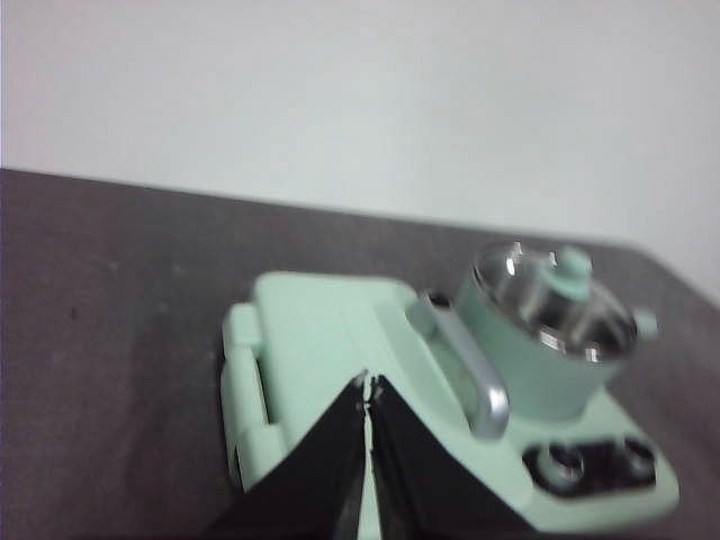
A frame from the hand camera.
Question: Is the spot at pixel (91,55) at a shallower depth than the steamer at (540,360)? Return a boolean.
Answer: false

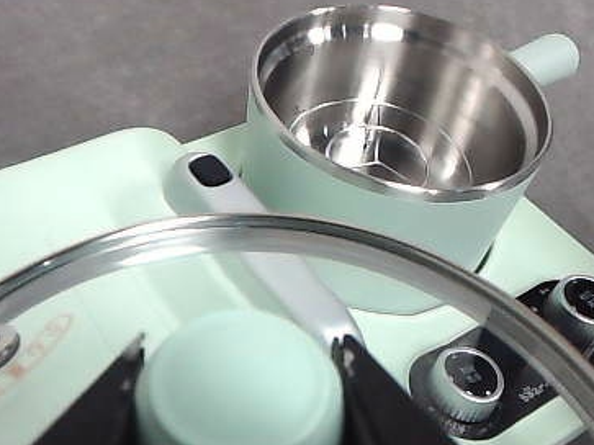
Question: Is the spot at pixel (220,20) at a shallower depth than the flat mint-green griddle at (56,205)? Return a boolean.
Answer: false

